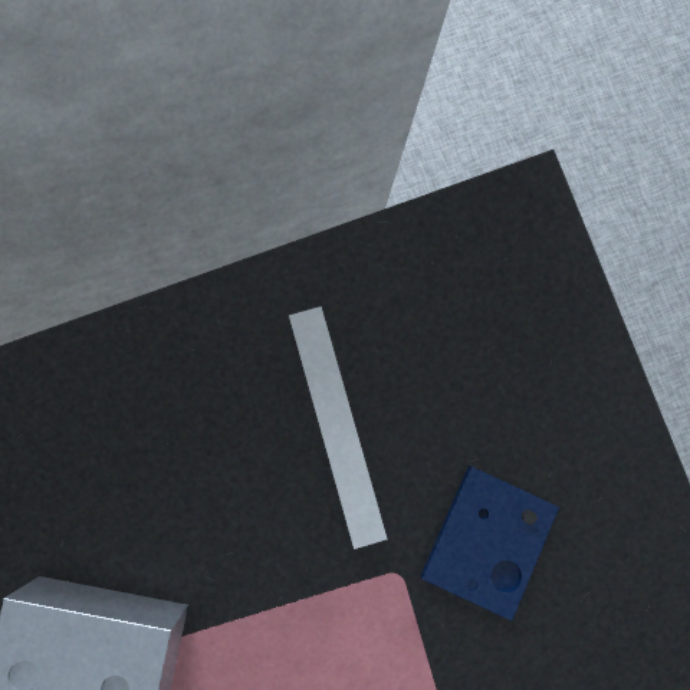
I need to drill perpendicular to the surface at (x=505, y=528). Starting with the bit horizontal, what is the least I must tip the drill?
90°.
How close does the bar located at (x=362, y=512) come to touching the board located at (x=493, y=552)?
1.6 inches.
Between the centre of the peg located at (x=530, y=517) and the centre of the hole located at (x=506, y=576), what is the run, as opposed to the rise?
2.0 inches.
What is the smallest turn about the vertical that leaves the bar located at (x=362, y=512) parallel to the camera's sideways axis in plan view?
74°.
